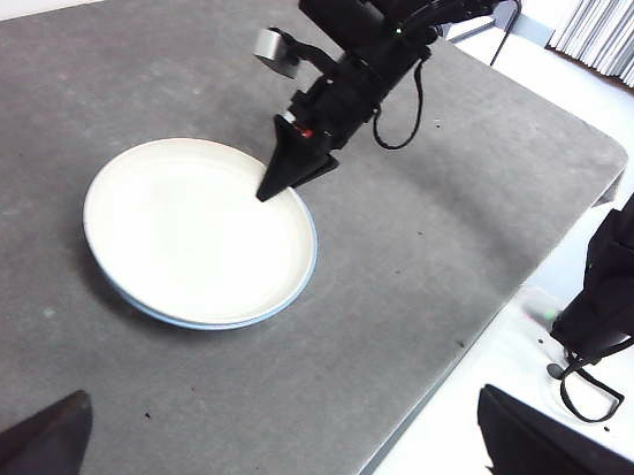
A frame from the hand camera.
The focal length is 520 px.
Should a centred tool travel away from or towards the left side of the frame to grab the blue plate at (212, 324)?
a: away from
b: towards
b: towards
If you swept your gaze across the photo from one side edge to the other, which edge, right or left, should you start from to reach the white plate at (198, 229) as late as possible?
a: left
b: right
b: right
